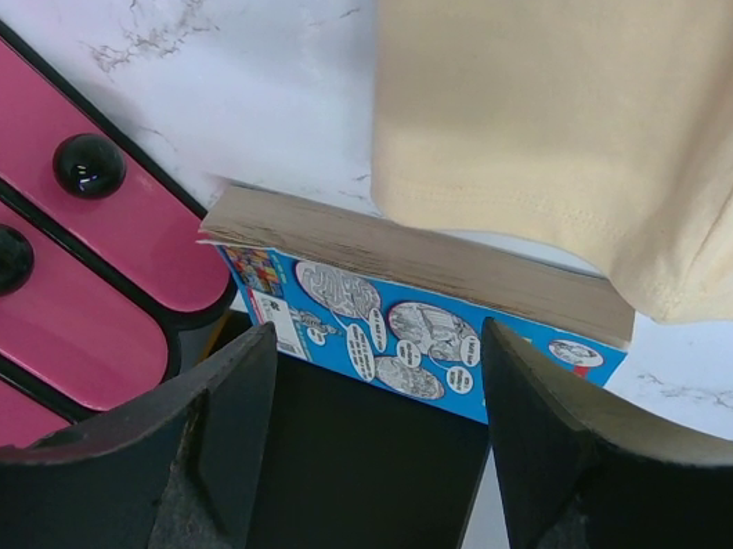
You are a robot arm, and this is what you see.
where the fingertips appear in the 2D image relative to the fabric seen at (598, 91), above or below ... Below.
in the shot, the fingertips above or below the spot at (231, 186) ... Below.
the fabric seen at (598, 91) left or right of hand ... Right.
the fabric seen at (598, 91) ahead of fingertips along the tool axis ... 2.4 inches.
